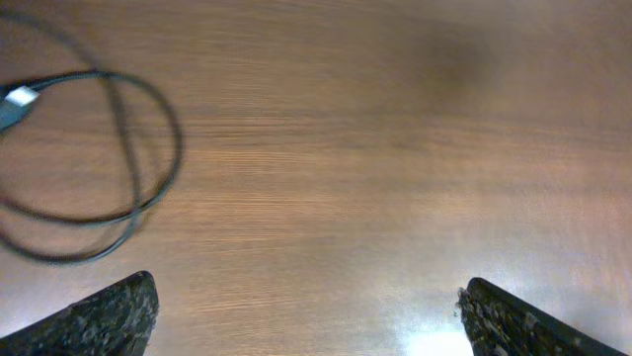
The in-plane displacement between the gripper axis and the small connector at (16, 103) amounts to 29.1 centimetres to the left and 0.2 centimetres up.
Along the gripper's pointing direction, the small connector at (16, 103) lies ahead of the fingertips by 23.8 centimetres.
